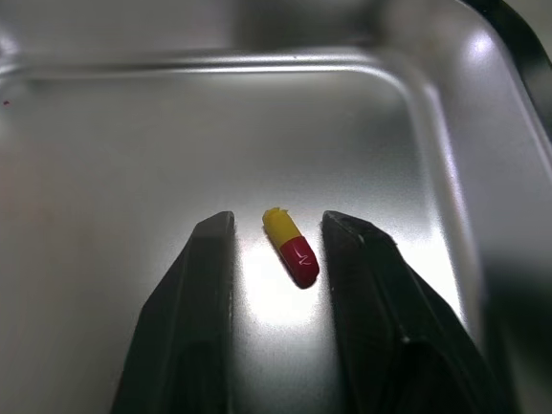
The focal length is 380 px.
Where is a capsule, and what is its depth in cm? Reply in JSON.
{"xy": [285, 235], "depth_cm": 9.6}
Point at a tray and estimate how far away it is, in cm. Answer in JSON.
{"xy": [123, 105], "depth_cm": 13.1}
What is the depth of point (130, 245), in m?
0.104
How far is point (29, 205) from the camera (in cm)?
11.2
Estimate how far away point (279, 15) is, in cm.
12.3
